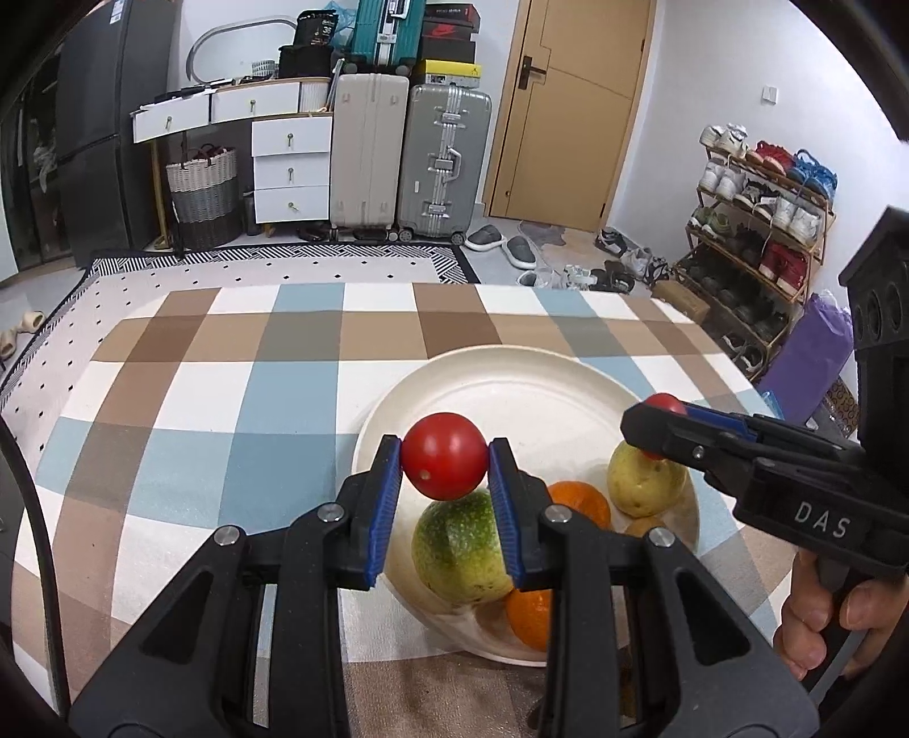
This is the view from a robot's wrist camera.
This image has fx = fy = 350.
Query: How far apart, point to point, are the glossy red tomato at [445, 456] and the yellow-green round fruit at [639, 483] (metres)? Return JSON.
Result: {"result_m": 0.13}
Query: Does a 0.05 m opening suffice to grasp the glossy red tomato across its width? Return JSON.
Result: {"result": true}
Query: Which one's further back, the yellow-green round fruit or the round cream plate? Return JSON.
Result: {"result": "round cream plate"}
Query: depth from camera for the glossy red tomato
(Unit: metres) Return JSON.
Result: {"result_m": 0.11}
